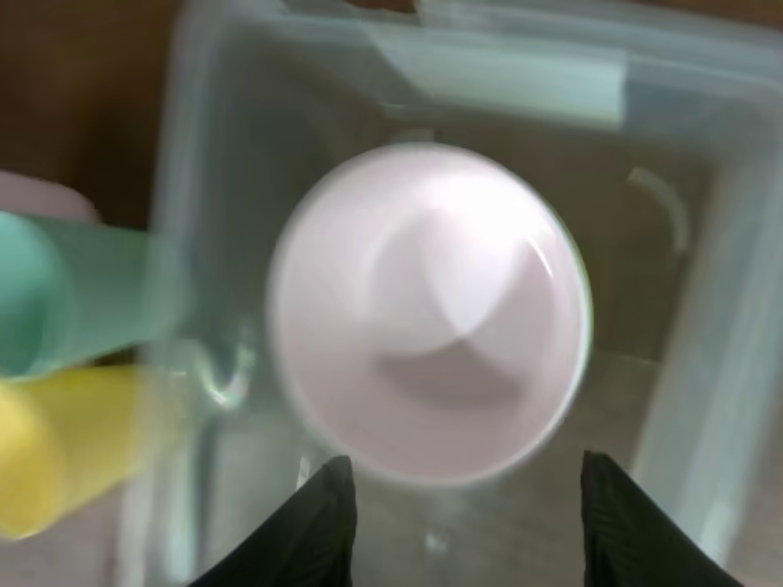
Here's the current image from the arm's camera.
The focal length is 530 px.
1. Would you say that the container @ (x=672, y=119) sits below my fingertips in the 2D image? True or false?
false
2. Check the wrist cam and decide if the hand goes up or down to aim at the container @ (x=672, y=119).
up
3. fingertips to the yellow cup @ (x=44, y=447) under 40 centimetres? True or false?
true
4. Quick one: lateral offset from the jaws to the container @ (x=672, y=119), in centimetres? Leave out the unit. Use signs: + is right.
7.1
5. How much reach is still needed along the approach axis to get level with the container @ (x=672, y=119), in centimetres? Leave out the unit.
11.0
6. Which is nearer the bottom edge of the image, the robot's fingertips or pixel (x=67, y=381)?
the robot's fingertips
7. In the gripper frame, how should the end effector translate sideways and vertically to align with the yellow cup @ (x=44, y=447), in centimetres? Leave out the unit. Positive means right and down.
[-18.9, 9.4]
